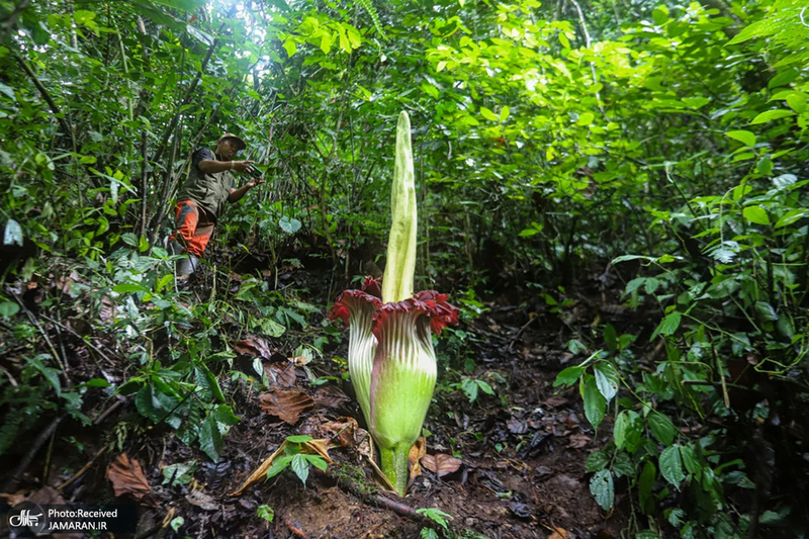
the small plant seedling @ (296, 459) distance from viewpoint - 6 ft
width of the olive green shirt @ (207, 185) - 2 ft
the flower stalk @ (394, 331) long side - 6 ft
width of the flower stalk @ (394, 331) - 2 ft
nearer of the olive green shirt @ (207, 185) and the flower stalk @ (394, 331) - the flower stalk
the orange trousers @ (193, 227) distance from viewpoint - 13 ft
